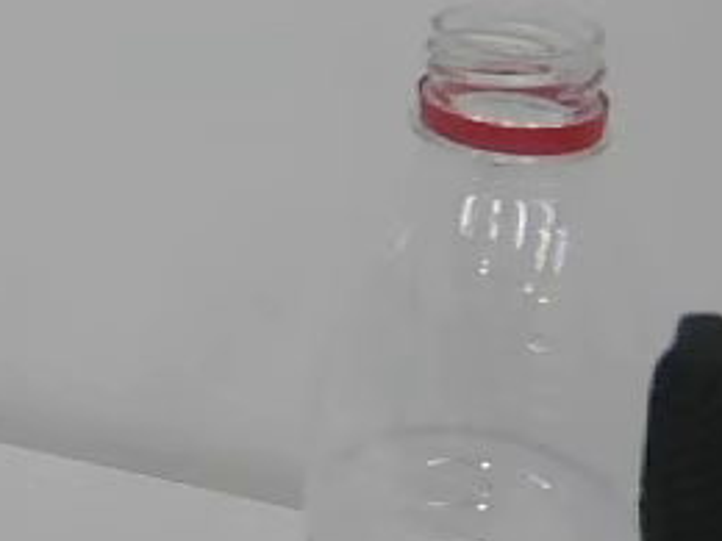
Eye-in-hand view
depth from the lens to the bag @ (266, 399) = Can't see any bag
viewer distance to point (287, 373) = 47.3 centimetres
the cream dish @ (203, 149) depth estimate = Cream dish not found
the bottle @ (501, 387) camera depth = 24.3 centimetres
